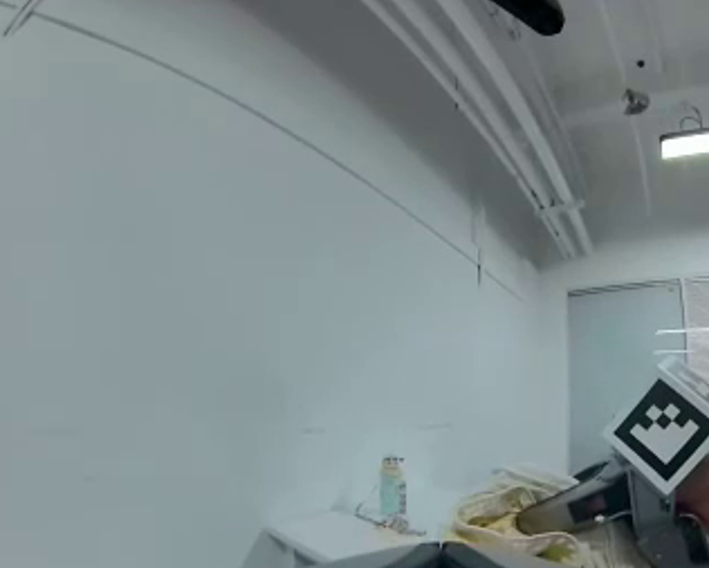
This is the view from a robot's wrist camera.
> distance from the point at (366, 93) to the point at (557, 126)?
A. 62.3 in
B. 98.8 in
A
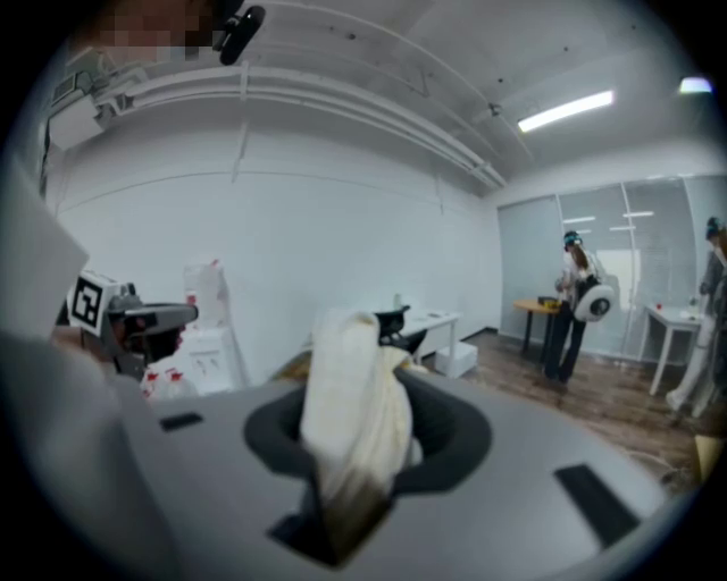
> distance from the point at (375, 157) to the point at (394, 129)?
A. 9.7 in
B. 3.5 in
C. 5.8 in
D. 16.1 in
D
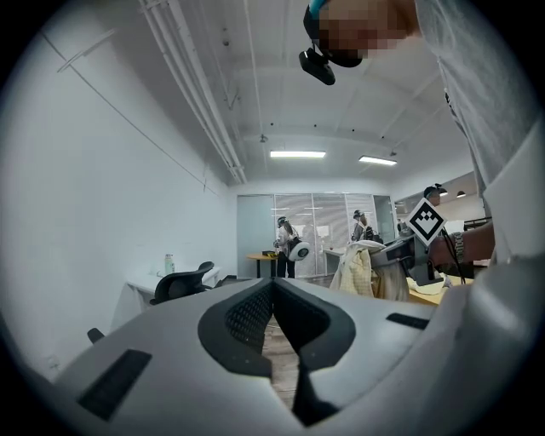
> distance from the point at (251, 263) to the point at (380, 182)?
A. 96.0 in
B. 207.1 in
B
